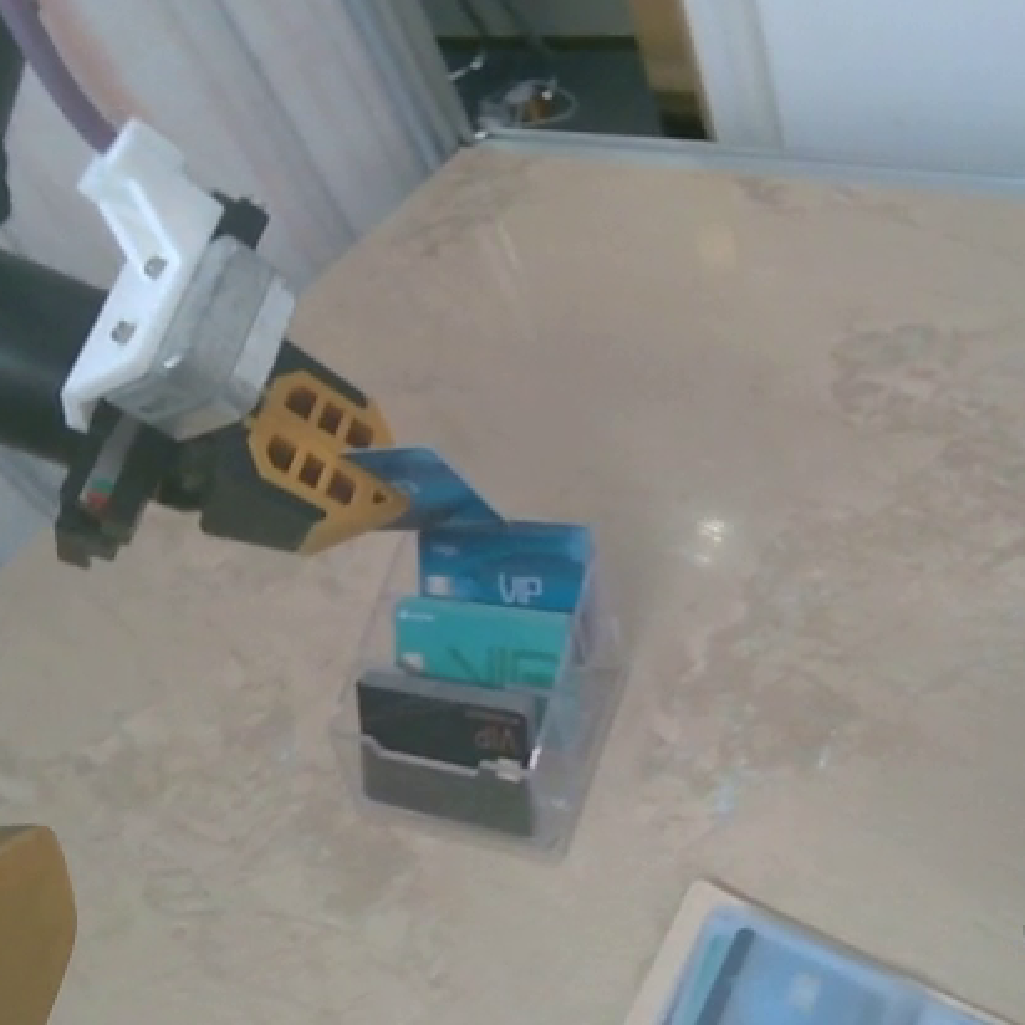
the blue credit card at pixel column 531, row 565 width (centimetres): 3.5
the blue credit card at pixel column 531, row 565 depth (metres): 0.424
